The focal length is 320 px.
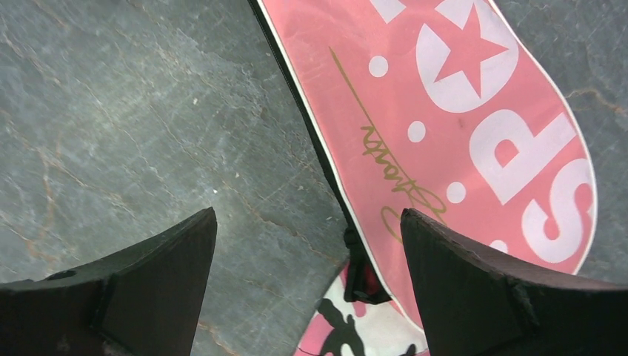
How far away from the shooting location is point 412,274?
135mm

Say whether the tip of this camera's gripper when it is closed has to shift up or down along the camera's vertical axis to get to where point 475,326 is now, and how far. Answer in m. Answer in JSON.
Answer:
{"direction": "down", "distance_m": 0.022}

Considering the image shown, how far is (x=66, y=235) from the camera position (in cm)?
27.1

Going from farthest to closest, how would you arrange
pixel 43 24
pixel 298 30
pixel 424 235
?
1. pixel 43 24
2. pixel 298 30
3. pixel 424 235

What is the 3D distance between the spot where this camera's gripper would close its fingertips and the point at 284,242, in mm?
157

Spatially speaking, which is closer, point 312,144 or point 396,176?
point 396,176

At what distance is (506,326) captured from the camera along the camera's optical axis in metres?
0.07

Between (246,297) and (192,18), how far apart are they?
0.25 meters

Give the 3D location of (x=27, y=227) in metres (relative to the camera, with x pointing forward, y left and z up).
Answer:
(0.267, 0.239, -0.040)

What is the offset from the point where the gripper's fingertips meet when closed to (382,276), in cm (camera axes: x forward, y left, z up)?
(11.5, -5.9, -6.3)

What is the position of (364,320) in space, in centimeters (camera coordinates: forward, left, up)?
(30.0, -4.9, -13.3)

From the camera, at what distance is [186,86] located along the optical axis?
27.3cm

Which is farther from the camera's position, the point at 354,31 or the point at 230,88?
the point at 230,88

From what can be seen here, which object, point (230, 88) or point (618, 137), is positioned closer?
point (230, 88)

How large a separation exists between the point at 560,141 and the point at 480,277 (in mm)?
295

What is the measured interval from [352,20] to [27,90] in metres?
0.27

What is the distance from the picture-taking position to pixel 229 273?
0.967 ft

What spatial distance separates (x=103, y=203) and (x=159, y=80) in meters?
0.12

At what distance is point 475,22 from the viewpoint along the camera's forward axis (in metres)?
0.26

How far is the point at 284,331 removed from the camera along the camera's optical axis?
30.8 centimetres

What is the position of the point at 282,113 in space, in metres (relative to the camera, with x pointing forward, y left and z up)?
(0.286, 0.027, 0.058)

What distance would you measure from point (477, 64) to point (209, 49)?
0.745 feet

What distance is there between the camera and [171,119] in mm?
274

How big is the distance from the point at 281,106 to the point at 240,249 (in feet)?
0.44

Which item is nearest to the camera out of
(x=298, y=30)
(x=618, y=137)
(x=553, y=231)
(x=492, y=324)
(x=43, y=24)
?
(x=492, y=324)

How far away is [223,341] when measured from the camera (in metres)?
0.30

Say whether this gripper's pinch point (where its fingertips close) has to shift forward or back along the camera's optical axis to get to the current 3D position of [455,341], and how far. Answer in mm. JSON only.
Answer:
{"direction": "back", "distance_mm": 55}
